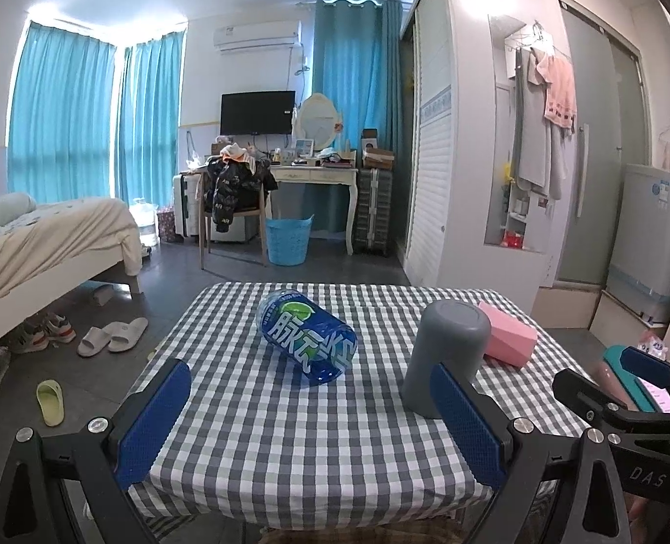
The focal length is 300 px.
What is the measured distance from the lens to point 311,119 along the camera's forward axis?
2.48 metres

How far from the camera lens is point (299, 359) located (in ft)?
0.94

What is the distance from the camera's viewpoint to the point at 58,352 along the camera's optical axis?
0.89 metres

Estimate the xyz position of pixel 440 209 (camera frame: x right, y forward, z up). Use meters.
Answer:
(0.514, 1.372, 0.300)

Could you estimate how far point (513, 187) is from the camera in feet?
3.93

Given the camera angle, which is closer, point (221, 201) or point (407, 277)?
point (221, 201)

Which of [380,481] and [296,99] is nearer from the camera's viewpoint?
[380,481]

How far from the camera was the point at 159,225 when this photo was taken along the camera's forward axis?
103.08 inches

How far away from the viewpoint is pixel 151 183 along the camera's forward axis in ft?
9.60

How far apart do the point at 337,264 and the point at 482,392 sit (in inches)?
79.19

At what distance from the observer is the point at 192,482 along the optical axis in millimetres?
170

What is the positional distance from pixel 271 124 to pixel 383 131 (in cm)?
104.7

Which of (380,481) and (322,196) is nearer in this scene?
(380,481)

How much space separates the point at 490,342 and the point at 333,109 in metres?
2.62

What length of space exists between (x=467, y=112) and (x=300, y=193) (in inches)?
74.25

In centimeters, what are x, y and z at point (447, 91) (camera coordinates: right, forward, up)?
(56.9, 120.7, 88.1)

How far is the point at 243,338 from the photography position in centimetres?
36.9

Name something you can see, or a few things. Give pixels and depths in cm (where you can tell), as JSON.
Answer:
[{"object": "cup", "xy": [446, 354]}, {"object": "blue plastic bottle", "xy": [308, 333], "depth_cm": 28.8}]
